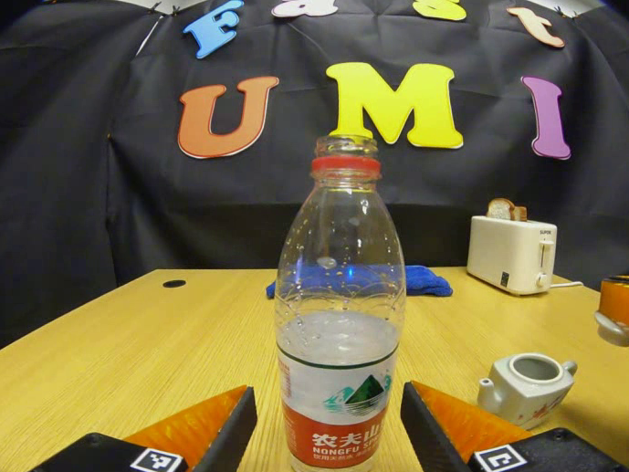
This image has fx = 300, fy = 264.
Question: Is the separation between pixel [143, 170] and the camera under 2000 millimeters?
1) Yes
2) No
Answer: 1

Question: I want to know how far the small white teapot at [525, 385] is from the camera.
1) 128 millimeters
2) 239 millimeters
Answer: 1

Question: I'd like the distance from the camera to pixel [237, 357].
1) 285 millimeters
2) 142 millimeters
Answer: 1

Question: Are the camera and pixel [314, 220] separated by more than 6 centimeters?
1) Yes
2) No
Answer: 1

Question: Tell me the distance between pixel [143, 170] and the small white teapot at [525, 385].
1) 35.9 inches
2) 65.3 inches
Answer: 1

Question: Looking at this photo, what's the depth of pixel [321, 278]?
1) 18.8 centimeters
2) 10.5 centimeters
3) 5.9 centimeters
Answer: 2

